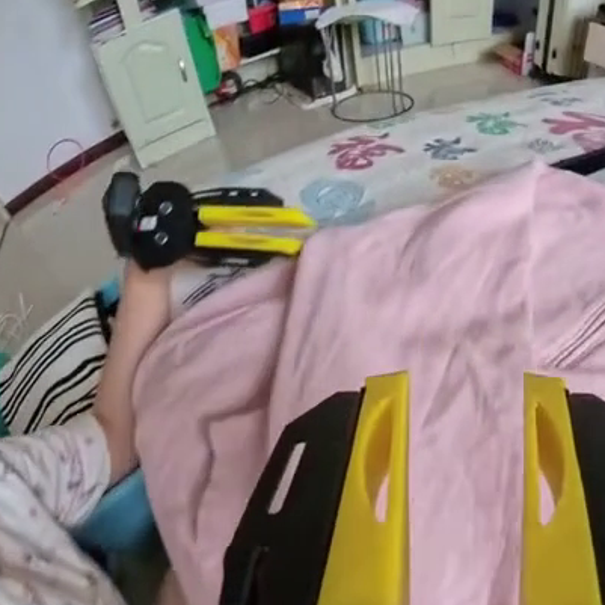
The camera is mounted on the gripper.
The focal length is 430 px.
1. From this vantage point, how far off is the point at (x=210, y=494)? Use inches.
15 inches.
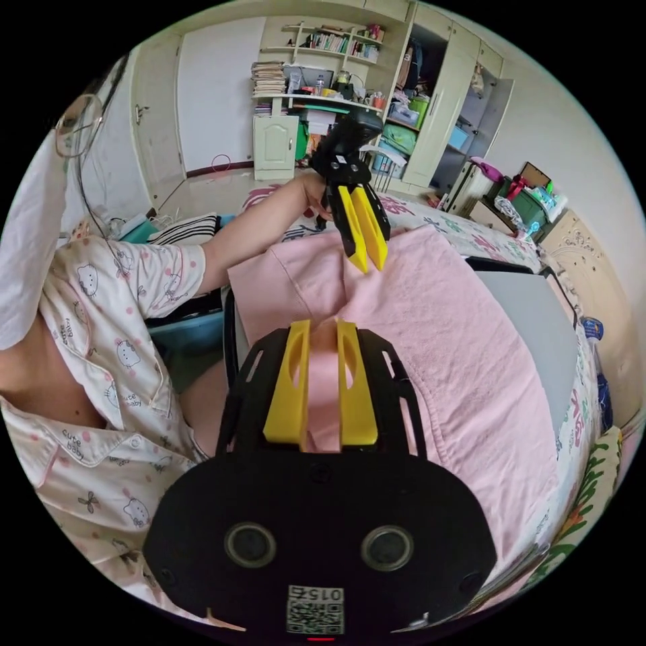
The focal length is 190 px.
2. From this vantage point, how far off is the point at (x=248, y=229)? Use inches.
11 inches.
